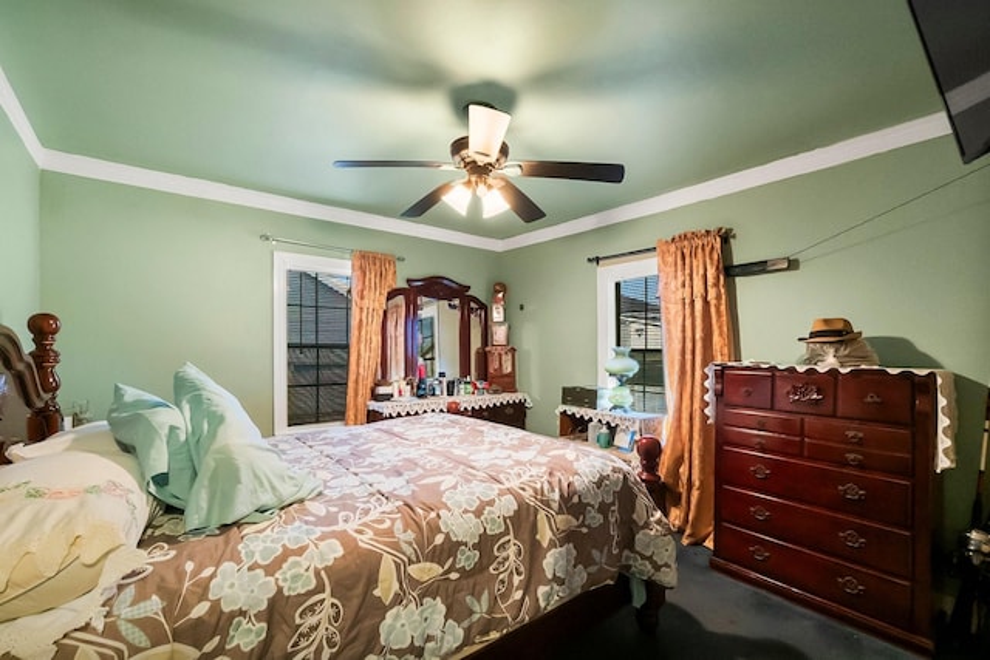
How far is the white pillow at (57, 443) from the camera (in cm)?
137.3
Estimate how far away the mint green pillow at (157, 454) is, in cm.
129.8
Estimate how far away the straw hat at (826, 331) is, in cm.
220.5
